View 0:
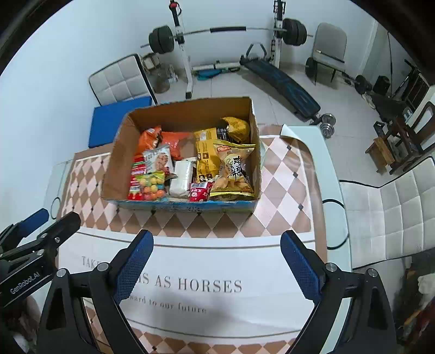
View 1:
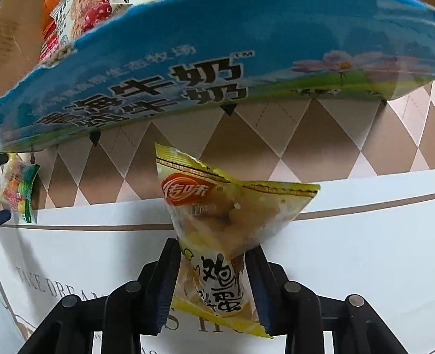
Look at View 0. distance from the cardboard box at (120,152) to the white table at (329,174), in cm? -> roughly 55.8 cm
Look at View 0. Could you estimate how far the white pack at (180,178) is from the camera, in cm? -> That's 38.2 cm.
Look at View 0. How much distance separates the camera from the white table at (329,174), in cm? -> Roughly 38.0 cm.
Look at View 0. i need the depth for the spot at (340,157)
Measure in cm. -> Somewhere near 115.5 cm.
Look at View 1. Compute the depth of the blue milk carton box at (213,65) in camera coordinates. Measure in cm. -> Roughly 7.9 cm from the viewpoint.
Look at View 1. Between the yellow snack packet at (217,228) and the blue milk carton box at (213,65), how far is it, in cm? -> 6.9 cm or so.
